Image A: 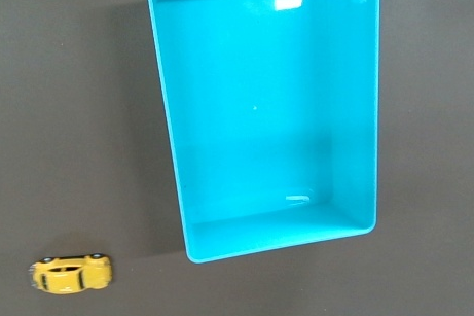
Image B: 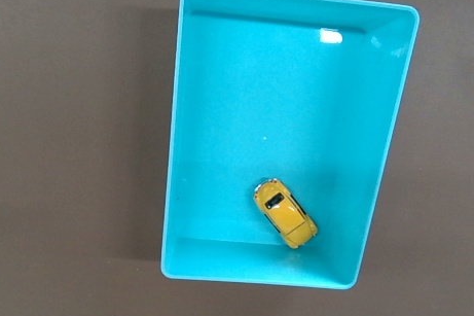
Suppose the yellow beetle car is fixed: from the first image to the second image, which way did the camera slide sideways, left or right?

left

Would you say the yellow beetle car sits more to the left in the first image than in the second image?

yes

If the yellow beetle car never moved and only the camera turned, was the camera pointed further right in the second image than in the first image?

no

